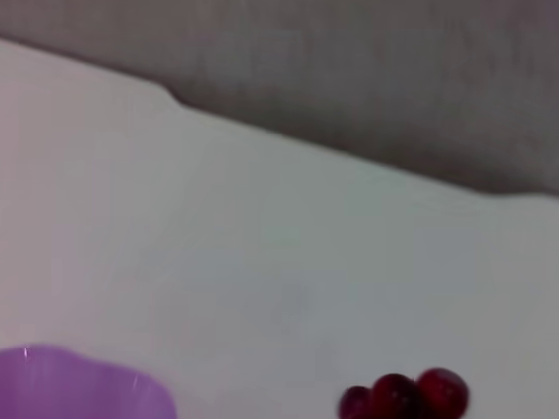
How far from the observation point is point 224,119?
0.65 meters

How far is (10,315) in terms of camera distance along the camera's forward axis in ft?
1.48

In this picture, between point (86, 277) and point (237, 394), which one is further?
point (86, 277)

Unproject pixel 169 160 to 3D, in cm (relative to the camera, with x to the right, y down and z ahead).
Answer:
(-10.5, -4.7, 59.5)

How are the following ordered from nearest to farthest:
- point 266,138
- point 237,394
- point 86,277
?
point 237,394 < point 86,277 < point 266,138

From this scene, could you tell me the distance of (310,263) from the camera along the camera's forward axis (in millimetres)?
492

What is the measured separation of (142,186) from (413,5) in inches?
10.96

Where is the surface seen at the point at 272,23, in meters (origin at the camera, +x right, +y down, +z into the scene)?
(-0.007, -0.173, 0.579)

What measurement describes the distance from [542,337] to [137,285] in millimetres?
294

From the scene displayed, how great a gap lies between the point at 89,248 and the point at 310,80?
0.26 metres

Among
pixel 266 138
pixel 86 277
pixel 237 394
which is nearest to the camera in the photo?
pixel 237 394

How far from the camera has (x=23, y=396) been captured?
1.169 ft

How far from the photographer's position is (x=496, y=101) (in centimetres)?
51.1

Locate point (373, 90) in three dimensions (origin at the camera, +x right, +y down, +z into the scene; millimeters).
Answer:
(86, -109, 567)

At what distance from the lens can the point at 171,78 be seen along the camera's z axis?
69.5 cm

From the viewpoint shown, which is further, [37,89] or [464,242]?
[37,89]

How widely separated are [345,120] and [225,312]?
24.5 cm

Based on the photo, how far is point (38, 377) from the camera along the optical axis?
35.5 centimetres

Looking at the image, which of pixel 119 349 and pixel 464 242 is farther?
pixel 464 242

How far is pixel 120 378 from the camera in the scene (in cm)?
35.3

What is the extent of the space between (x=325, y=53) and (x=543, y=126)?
7.77 inches

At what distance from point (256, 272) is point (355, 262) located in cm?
7.9

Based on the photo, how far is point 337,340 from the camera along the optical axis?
435 millimetres
